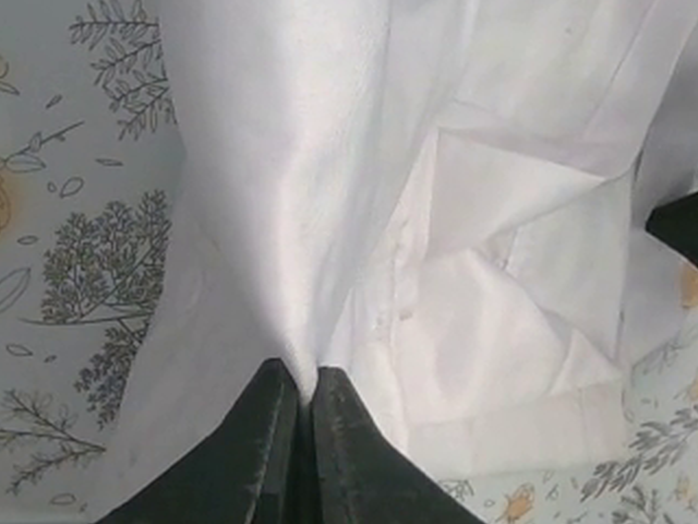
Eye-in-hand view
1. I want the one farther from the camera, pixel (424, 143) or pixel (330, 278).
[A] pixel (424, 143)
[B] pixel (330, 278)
[A]
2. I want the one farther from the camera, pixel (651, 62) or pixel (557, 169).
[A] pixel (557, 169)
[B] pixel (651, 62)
[B]
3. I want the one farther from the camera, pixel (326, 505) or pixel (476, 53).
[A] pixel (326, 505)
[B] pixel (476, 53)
[B]
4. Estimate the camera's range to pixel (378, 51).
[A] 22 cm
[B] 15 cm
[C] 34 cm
[B]
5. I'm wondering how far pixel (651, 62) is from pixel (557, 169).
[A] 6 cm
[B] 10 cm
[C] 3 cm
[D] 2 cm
[B]
